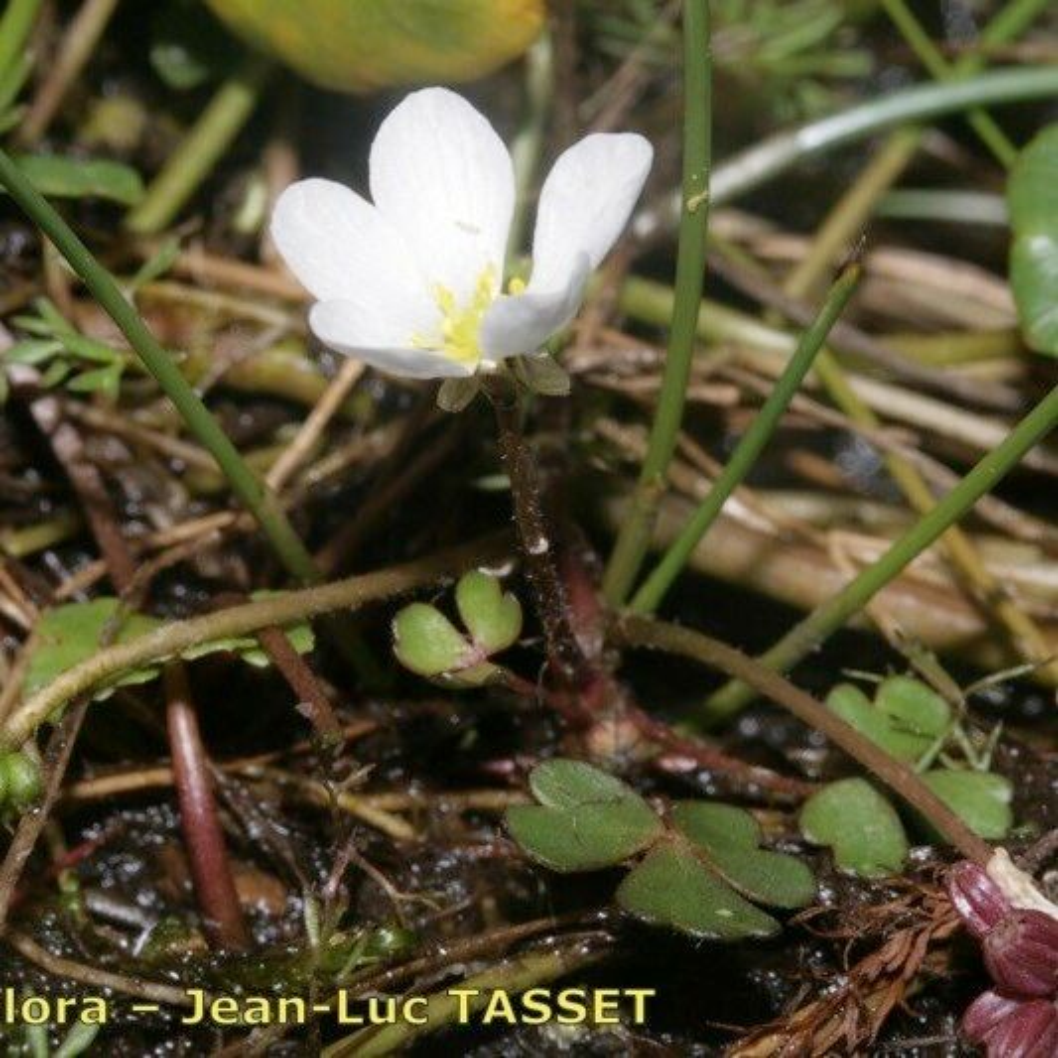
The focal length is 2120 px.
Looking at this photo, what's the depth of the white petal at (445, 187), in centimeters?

The white petal at (445, 187) sits about 8.4 centimeters away.

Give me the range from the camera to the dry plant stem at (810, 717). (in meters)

Approximately 0.088 meters.

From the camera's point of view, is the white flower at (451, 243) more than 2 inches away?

Yes

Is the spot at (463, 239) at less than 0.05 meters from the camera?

No

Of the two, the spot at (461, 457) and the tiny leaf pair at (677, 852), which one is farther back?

The spot at (461, 457), it's more distant.

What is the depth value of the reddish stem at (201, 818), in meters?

Depth: 0.091 meters.

